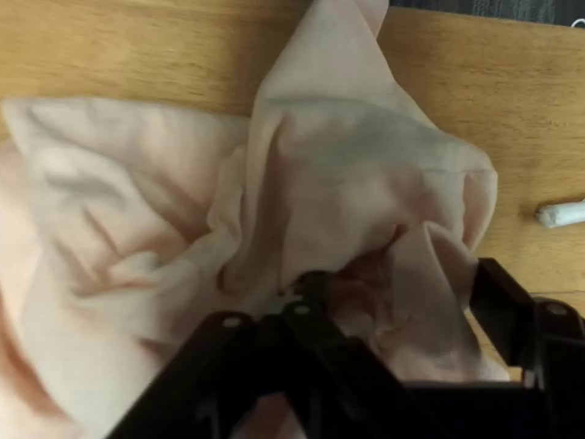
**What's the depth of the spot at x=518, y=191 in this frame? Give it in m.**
0.233 m

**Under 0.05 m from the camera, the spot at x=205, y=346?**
no

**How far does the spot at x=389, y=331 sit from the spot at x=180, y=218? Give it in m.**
0.094 m

